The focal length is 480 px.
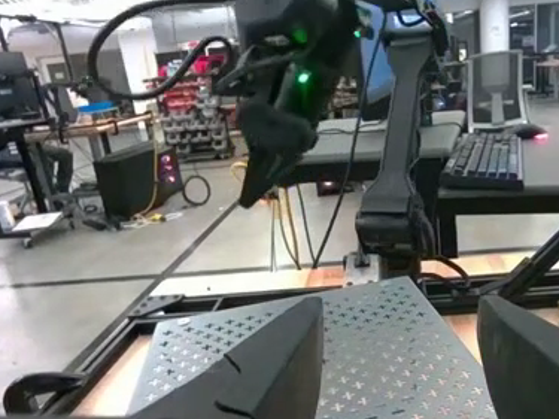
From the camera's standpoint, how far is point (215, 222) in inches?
162.00

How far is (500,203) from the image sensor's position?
0.887 metres

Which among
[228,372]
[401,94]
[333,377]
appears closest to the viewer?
[228,372]

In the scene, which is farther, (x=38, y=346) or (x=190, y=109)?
(x=190, y=109)

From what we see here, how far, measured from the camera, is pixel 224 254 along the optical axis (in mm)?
3454

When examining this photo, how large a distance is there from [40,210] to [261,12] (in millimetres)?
4777

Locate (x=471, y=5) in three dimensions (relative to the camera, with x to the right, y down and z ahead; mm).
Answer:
(1908, -2035, 4610)

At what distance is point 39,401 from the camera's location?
55.2 cm

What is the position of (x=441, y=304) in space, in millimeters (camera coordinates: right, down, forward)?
(210, 123, 595)

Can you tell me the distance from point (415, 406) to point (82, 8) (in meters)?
5.902

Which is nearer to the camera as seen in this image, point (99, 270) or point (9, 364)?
point (9, 364)

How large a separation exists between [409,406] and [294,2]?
0.289m

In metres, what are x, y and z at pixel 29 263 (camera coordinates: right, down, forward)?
(-1.819, 0.403, 3.880)

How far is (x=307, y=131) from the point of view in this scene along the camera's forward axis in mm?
411

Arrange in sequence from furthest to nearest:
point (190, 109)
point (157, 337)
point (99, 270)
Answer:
point (190, 109) > point (99, 270) > point (157, 337)

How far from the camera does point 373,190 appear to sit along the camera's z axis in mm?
588

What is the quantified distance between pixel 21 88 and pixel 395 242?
4.242 metres

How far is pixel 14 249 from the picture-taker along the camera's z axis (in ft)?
13.986

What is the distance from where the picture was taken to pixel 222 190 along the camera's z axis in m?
5.122

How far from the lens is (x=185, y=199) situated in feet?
16.160

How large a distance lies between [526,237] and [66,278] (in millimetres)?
2998

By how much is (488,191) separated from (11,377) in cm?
232.1
